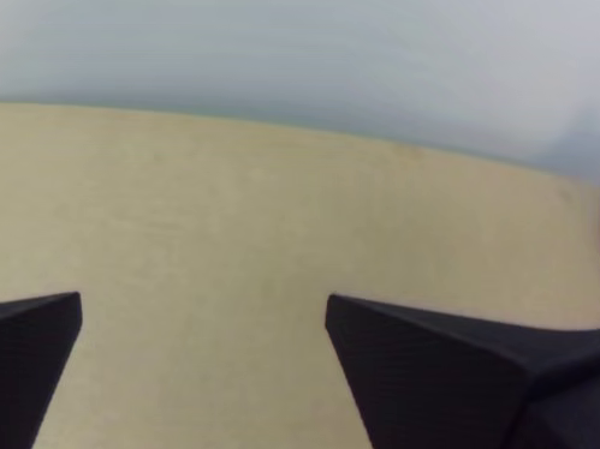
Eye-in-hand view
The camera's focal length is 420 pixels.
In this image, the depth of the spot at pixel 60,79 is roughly three hundred seventy-five millimetres.
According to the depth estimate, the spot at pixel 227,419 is two hundred seventy-six millimetres from the camera.
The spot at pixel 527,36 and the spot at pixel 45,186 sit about five hundred seventy-three millimetres from each other.
